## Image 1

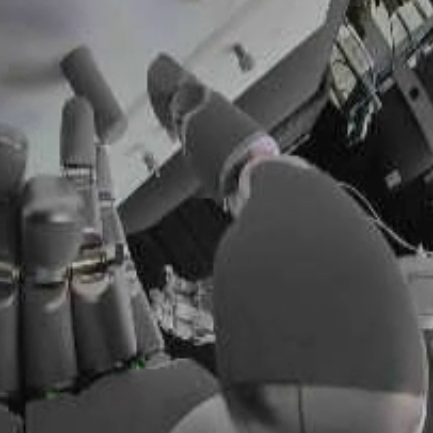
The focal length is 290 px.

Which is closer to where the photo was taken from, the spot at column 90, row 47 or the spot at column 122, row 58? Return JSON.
{"result": "spot at column 90, row 47"}
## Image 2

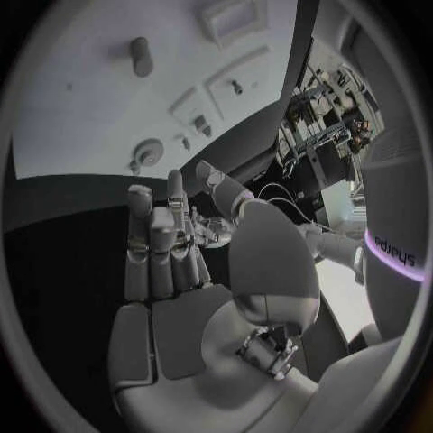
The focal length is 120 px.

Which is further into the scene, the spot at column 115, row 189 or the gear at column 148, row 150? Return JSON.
{"result": "spot at column 115, row 189"}
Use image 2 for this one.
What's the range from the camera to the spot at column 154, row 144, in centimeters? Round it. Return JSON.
{"result_cm": 19}
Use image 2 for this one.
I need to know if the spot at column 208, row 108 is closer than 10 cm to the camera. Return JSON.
{"result": false}
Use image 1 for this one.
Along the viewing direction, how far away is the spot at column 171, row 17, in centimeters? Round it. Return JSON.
{"result_cm": 16}
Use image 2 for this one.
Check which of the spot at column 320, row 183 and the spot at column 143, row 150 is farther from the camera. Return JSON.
{"result": "spot at column 320, row 183"}
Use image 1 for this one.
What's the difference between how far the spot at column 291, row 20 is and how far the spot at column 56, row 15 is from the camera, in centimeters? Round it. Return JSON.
{"result_cm": 17}
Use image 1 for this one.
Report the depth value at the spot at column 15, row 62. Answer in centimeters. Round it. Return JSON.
{"result_cm": 10}
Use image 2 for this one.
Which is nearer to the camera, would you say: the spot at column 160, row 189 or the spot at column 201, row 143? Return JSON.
{"result": "spot at column 201, row 143"}
